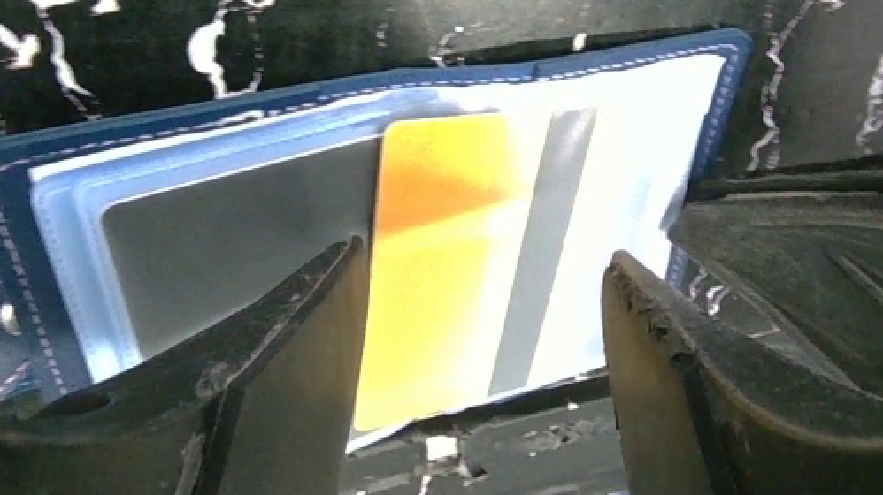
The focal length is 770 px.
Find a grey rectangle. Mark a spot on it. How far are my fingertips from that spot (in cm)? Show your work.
Where the fingertips would meet: pixel (478, 256), depth ≈ 14.9 cm
Grey rectangle: pixel (209, 241), depth ≈ 14.5 cm
Forward = object depth − fingertip depth = 14.5 − 14.9 = -0.4 cm
Right of the fingertips ≈ -5.1 cm
Down from the fingertips ≈ -0.3 cm
Straight-line distance = √(forward² + right² + down²) = √((-0.4)² + (-5.1)² + (-0.3)²) = 5.1 cm
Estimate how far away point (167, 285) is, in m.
0.15
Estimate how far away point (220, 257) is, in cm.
14.7
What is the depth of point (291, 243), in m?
0.15
